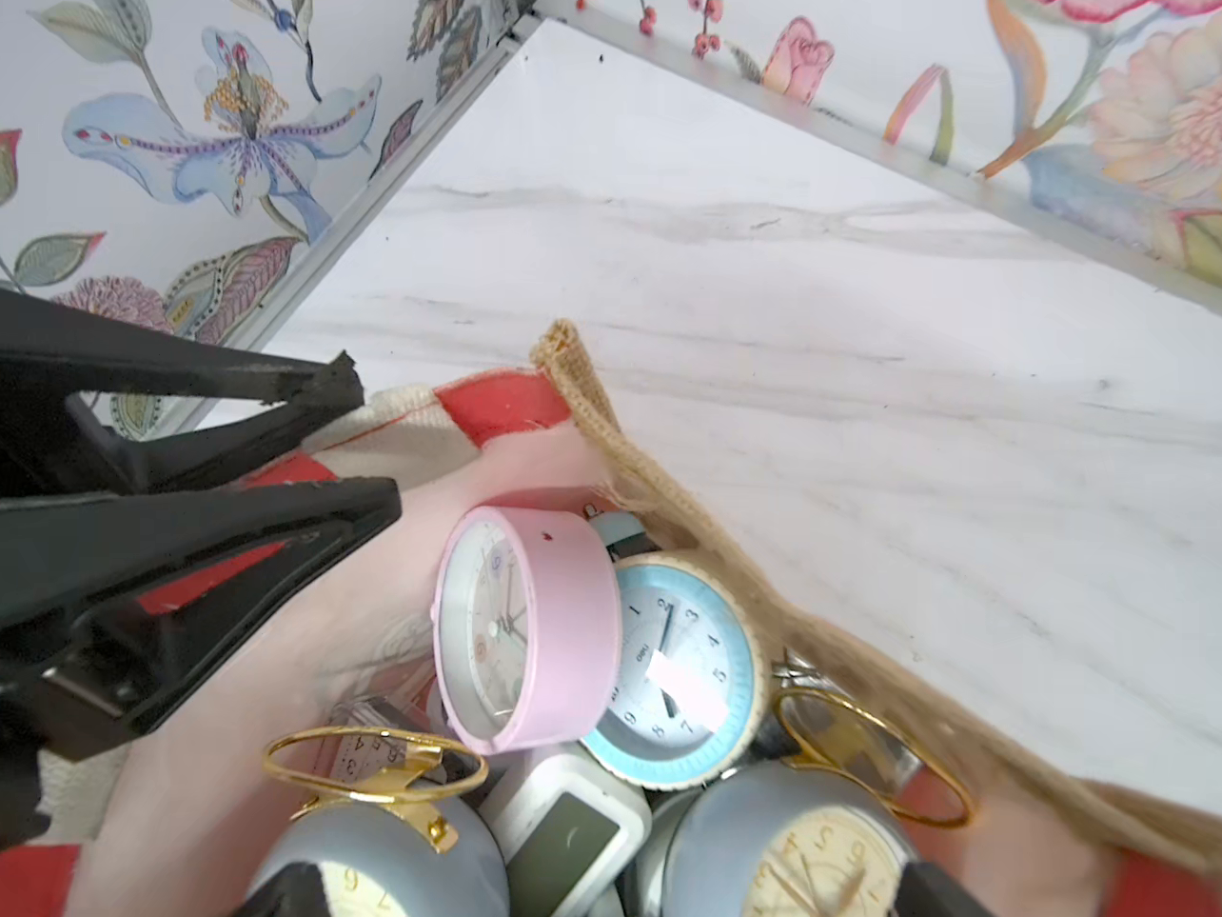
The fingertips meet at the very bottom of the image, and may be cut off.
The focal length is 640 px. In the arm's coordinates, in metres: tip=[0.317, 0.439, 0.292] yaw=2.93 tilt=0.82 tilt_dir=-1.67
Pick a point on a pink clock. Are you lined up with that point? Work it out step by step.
Pink clock: at (536, 617)
Going straight down, the gripper lands at: (660, 838)
Error right in the picture ≈ -0.034 m
Error up in the picture ≈ 0.062 m
Picture right, in the arm's axes = (cos(yaw), sin(yaw)) = (cos(2.93), sin(2.93)) = (-0.978, 0.210)
Picture up, in the arm's axes = (-sin(yaw), cos(yaw)) = (-0.210, -0.978)
Move = error right × picture right + error up × picture up = -0.034 × (-0.978, 0.210) + 0.062 × (-0.210, -0.978) = (0.020, -0.068) m
New position = tip + move = (0.317, 0.439) + (0.020, -0.068) = (0.337, 0.371) m
Length of the move = √(0.020² + (-0.068)²) = 0.071 m
Lined up (within 0.02 m)? 0.071 ≥ 0.02, so no
